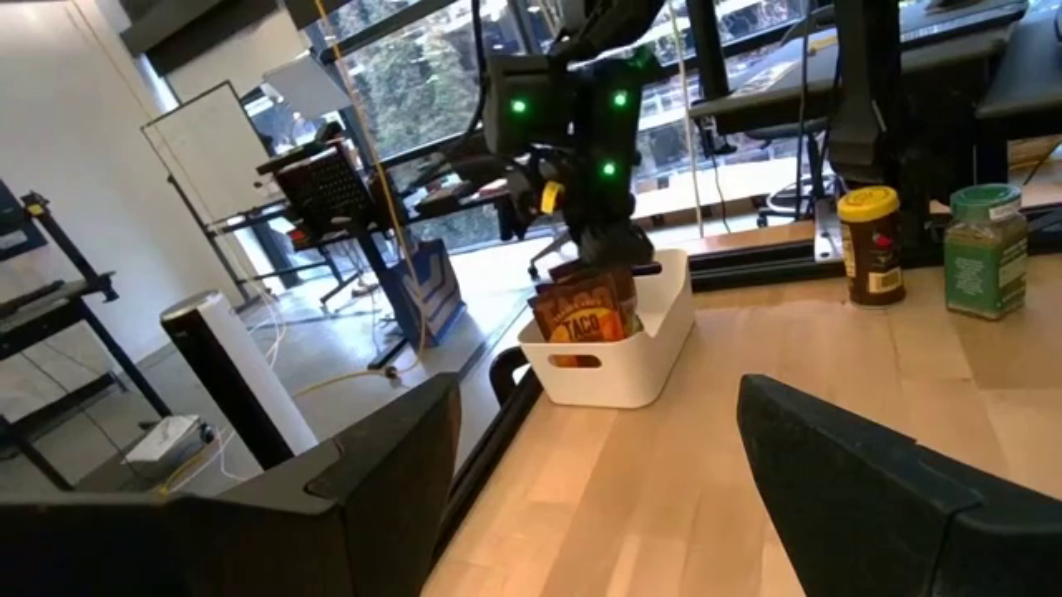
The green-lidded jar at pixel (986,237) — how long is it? 111 mm
